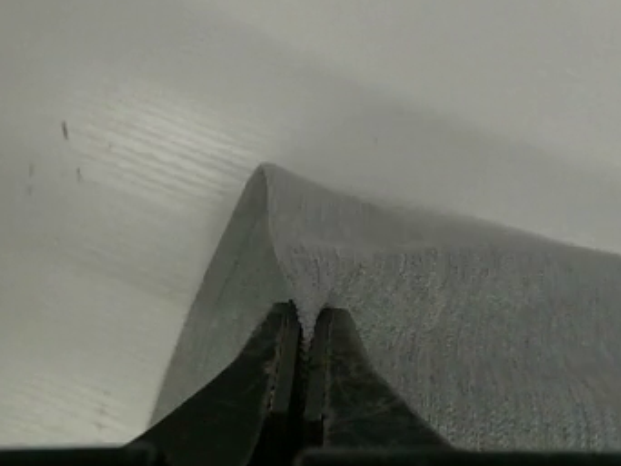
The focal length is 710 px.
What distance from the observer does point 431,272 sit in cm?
31.2

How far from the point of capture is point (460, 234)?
0.33m

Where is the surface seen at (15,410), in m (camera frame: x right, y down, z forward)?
(-0.133, 0.080, 0.324)

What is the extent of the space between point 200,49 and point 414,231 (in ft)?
0.42

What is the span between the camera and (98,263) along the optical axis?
1.062ft

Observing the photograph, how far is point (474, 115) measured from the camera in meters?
0.33

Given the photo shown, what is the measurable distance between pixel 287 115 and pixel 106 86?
0.08 m

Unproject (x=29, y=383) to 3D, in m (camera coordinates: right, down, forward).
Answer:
(-0.126, 0.068, 0.324)

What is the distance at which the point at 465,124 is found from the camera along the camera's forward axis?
33.2cm

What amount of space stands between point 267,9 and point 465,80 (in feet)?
0.32

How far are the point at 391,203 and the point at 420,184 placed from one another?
17mm

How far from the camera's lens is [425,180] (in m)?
0.33

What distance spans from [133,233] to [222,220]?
0.04 meters

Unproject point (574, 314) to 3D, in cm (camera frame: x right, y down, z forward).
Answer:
(11.8, 3.7, 31.2)

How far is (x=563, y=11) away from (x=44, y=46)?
0.24m

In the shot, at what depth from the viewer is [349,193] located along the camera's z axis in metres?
0.33

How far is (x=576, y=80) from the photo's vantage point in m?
0.34

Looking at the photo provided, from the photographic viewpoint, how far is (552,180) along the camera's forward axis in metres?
0.34
